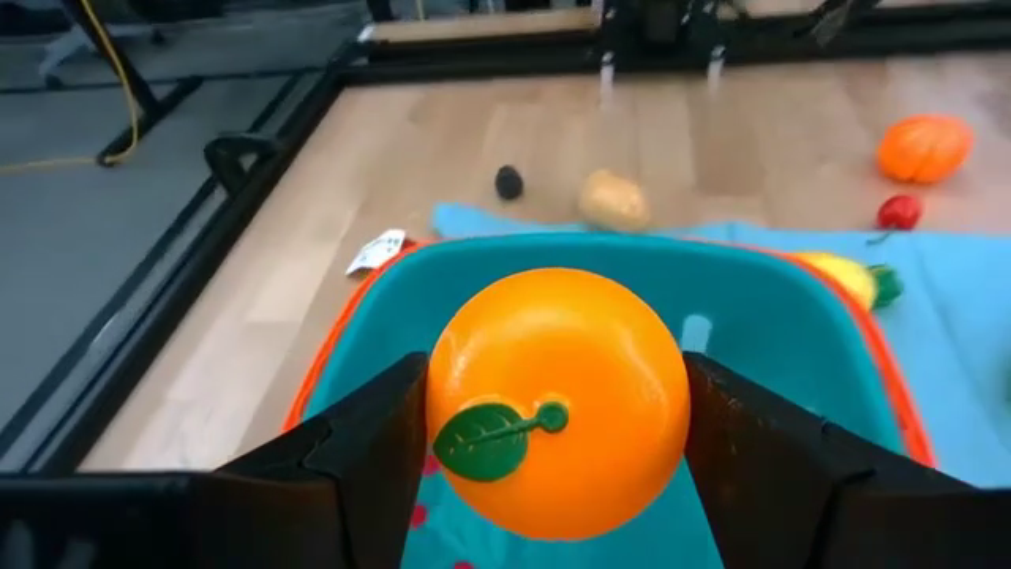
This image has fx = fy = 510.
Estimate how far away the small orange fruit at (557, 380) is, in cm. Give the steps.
True size ≈ 5.0 cm
Edges: (557, 267), (557, 538)
Size in pixels = 538 − 267 = 271 px
Distance = focal length × true size ÷ size in pixels = 510 × 5.0 ÷ 271 = 9.4 cm
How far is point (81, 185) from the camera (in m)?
2.27
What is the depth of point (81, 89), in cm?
300.3
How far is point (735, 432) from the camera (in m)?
0.08
